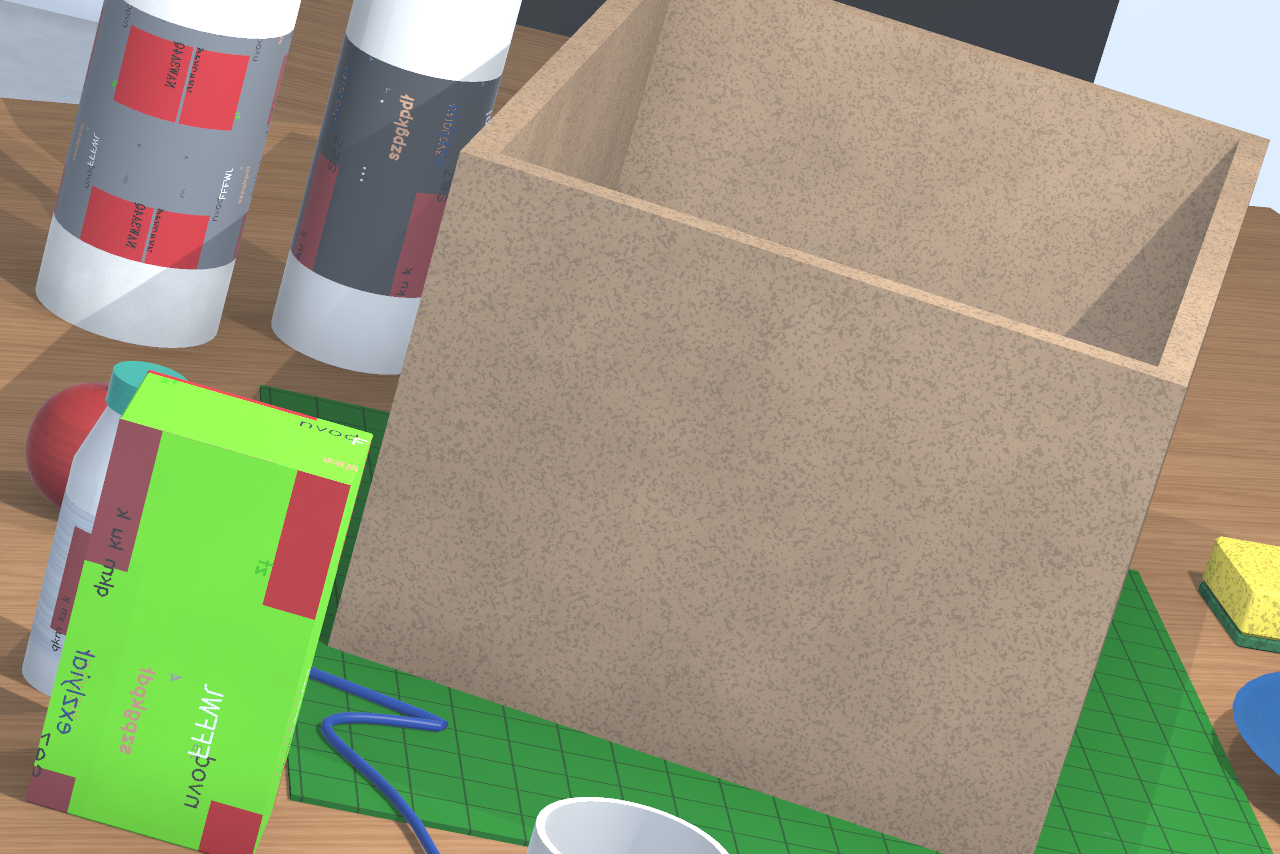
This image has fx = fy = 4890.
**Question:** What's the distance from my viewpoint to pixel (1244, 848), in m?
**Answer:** 2.06 m

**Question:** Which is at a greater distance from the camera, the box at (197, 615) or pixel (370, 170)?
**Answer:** pixel (370, 170)

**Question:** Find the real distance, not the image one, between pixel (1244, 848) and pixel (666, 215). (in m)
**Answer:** 0.38 m

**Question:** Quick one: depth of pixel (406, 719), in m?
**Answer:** 1.95 m

